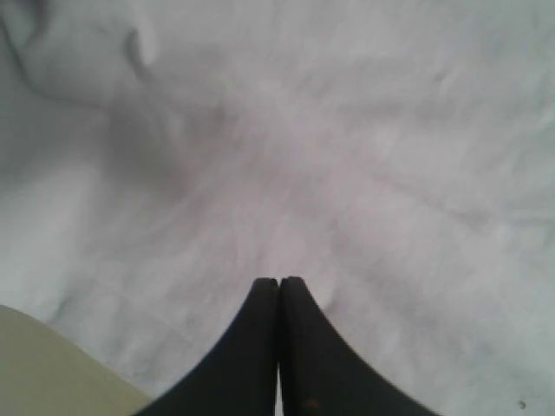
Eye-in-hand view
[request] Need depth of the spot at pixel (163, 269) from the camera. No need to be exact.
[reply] 7 inches
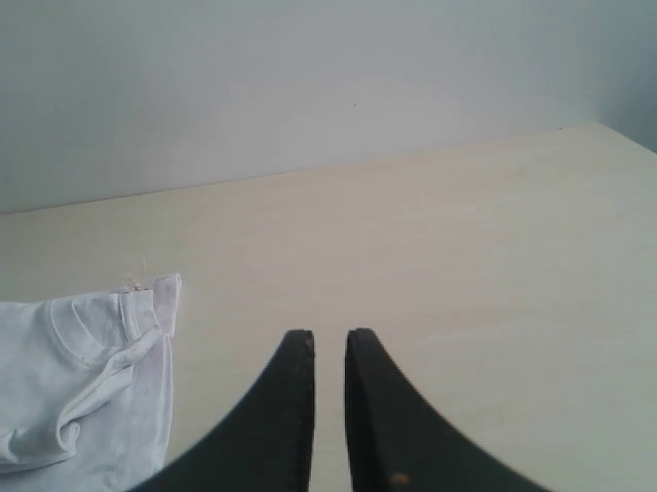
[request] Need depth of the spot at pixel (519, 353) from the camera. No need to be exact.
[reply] 14 inches
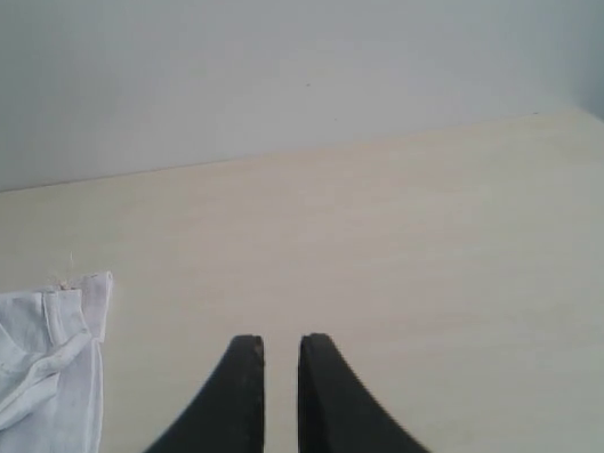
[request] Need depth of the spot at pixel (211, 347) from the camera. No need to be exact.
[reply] 16 inches
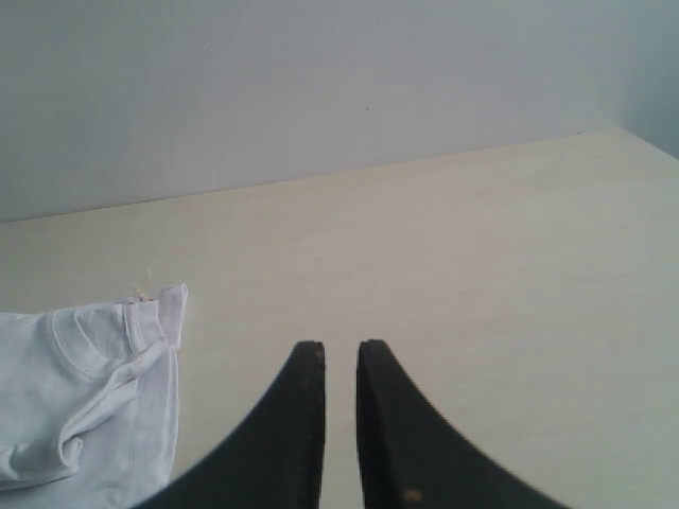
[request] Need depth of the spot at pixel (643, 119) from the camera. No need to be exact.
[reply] 28 inches
